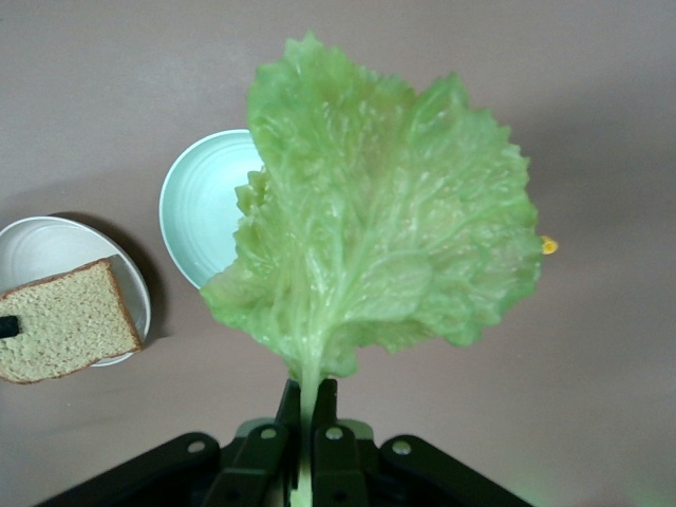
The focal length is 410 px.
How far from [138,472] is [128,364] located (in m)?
0.51

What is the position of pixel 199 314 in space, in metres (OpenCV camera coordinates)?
(-0.174, 0.072, 0.501)

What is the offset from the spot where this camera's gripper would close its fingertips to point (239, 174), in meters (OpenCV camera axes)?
(-0.094, -0.143, 0.258)

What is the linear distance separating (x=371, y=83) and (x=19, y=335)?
0.56m

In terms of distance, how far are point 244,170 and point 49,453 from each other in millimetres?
572

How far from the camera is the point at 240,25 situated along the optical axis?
374 millimetres

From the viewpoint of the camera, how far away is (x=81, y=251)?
0.47 meters

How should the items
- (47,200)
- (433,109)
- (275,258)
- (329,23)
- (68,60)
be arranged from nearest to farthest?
(433,109), (275,258), (329,23), (68,60), (47,200)

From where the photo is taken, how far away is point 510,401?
503 mm

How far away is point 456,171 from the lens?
129 mm

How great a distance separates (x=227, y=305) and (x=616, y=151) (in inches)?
15.50

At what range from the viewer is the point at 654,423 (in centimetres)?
49.2

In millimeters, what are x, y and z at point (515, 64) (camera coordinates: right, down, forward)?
(157, -170, 362)

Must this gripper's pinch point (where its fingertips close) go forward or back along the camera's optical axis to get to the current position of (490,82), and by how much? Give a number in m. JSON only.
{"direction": "forward", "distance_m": 0.206}

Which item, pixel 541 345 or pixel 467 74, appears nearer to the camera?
pixel 467 74

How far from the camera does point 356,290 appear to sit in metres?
0.14

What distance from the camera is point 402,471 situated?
102 mm

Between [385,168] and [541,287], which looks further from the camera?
[541,287]

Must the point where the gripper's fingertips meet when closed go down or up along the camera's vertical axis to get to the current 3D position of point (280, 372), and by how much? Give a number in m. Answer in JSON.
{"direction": "down", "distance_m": 0.090}

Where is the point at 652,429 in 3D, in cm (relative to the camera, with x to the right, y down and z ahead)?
(38.2, 21.3, 49.7)

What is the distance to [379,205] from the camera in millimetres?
131

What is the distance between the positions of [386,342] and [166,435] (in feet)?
1.84

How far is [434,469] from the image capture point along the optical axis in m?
0.10

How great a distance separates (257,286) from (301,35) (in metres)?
0.31

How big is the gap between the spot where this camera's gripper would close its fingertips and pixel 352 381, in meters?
0.37

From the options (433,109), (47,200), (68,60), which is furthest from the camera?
(47,200)

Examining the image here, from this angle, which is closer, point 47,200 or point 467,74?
point 467,74
